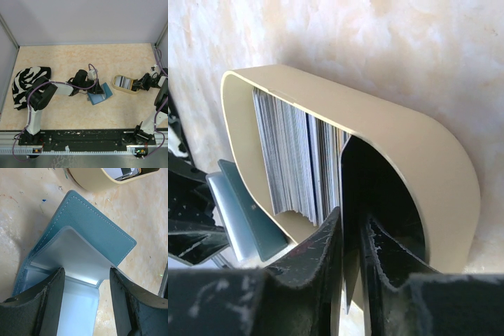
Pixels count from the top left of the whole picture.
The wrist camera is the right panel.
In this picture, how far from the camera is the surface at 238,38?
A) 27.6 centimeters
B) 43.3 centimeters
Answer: A) 27.6 centimeters
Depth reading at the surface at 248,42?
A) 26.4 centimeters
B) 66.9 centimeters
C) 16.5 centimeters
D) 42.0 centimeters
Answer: A) 26.4 centimeters
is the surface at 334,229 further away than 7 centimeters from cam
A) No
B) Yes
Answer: B) Yes
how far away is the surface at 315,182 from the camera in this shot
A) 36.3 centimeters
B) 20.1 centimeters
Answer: B) 20.1 centimeters
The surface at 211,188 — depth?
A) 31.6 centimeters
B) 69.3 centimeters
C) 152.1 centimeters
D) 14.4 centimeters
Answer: A) 31.6 centimeters
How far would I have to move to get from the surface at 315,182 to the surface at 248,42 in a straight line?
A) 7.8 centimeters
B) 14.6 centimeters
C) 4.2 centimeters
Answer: B) 14.6 centimeters
